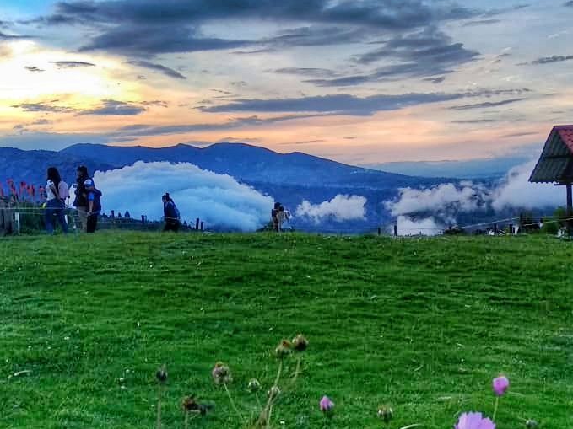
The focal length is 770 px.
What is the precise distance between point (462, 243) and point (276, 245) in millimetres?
4475

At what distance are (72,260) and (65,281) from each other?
1.70 meters

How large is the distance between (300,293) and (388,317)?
174 cm

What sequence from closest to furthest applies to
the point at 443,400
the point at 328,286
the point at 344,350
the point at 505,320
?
the point at 443,400, the point at 344,350, the point at 505,320, the point at 328,286

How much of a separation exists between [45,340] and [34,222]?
49.2 ft

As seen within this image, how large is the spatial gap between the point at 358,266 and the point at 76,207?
1004cm

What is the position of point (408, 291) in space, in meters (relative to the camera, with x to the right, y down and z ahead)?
(1.83, 1.16, 11.51)

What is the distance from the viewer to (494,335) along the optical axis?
911 cm

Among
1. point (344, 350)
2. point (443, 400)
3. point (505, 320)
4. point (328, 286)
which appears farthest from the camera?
point (328, 286)

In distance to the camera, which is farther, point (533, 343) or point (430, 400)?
point (533, 343)

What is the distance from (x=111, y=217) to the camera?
2781cm

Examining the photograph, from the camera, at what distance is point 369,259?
47.7 feet

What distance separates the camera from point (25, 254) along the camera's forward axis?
14.4 meters

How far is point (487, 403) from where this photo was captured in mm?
6252

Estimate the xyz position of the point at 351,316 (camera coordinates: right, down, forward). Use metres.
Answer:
(0.84, 1.32, 9.97)

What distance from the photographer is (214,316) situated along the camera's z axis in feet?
31.9

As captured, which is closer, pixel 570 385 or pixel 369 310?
pixel 570 385

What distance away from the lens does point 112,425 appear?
6.04 m

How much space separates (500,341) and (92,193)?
14.8 meters

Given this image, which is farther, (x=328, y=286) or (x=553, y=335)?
(x=328, y=286)

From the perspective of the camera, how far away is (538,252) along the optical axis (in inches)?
623

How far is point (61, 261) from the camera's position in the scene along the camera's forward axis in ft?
44.4

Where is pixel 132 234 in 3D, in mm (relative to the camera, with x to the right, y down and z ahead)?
(-3580, 481, 18666)
